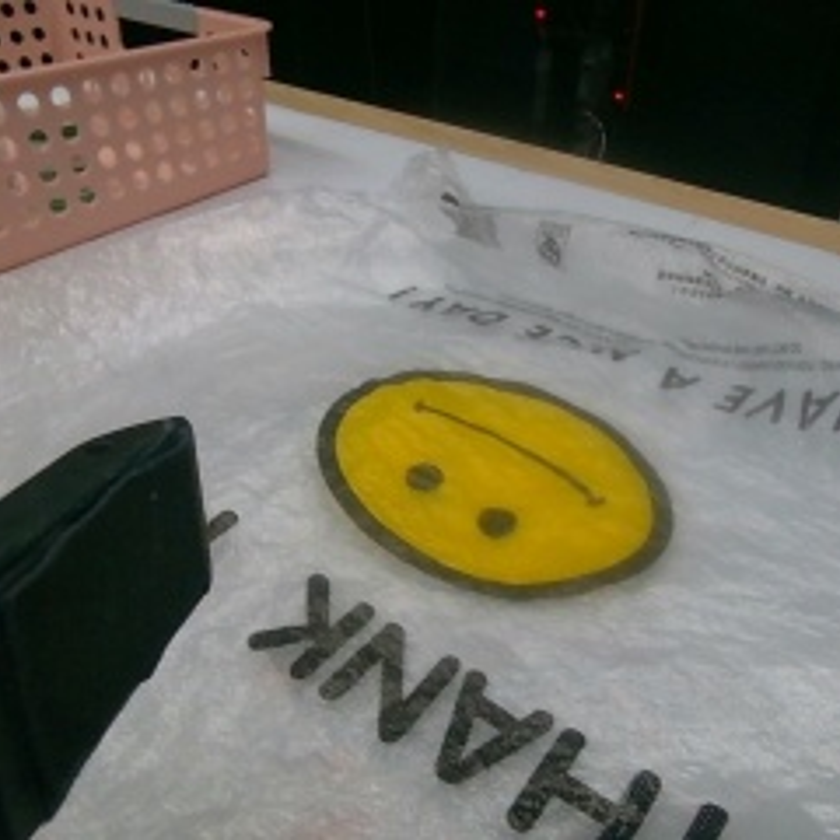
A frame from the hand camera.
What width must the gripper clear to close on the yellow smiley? The breadth of the yellow smiley is about 11.3 centimetres.
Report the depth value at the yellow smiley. In camera coordinates, the yellow smiley has a depth of 24.2 centimetres.
